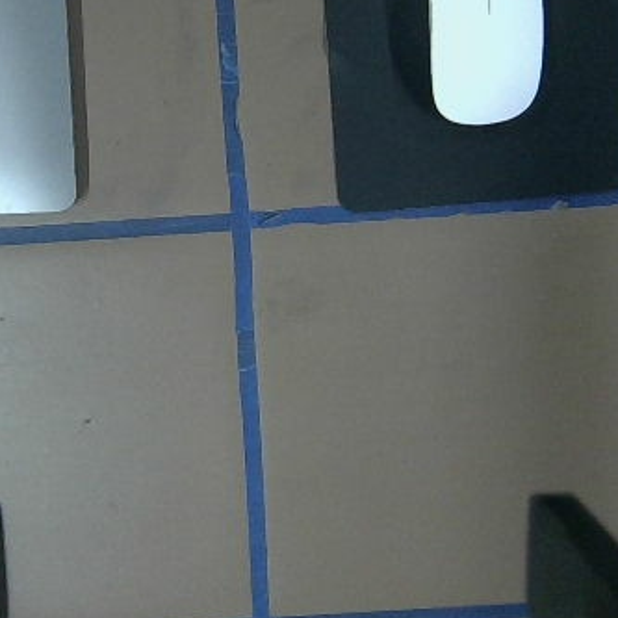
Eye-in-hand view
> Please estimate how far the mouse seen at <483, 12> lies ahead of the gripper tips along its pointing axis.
~29.9 cm
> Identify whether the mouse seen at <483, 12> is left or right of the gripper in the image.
right
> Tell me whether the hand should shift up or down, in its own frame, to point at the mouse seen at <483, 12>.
up
